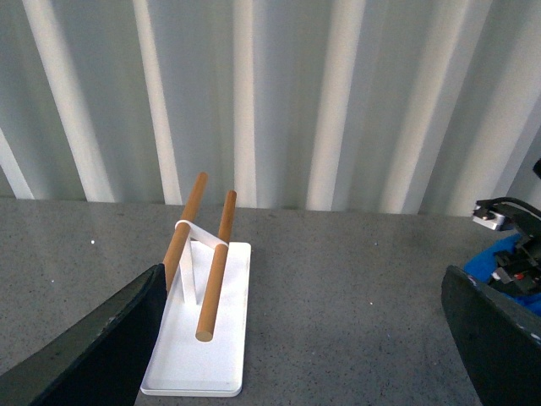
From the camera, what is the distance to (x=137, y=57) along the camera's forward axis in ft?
1.79

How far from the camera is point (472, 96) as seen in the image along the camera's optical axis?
1.950 ft

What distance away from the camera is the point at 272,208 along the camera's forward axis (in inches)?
27.29

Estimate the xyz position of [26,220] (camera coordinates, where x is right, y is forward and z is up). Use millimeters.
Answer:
(-446, 612, -23)

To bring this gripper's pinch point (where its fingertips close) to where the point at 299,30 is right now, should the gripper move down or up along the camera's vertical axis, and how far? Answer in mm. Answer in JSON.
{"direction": "up", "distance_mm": 296}

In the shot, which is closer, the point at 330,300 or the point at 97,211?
the point at 330,300

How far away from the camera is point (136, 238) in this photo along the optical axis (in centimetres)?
57.5

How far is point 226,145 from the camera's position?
0.64 m

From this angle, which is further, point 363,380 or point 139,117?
point 139,117

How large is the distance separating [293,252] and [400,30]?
392mm

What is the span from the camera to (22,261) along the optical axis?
0.52m

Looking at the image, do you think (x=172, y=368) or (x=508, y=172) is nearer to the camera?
(x=172, y=368)

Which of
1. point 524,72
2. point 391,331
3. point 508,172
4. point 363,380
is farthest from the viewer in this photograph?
point 508,172

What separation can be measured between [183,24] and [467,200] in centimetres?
62.1

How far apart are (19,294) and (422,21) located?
0.71m

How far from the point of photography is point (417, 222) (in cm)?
66.7

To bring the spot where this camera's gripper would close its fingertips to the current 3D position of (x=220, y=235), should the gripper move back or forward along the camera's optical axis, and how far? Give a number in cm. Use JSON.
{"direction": "forward", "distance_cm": 31.1}

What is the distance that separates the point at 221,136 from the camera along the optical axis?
0.64m

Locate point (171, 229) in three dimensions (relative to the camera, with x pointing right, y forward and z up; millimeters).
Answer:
(-176, 599, -38)

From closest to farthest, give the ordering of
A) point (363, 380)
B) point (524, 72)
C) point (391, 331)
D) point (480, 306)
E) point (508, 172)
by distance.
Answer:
point (480, 306) → point (363, 380) → point (391, 331) → point (524, 72) → point (508, 172)

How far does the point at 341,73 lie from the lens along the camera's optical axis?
0.53 m

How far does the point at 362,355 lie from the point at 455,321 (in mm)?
350

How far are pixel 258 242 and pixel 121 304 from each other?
50.8 centimetres

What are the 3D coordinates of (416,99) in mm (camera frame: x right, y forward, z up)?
(252, 578, 187)

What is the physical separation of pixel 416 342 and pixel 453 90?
0.41 m

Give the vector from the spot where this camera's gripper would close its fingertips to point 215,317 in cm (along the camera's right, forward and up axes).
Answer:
(-5.9, 20.7, -7.9)

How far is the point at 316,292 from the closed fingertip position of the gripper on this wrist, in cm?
40.6
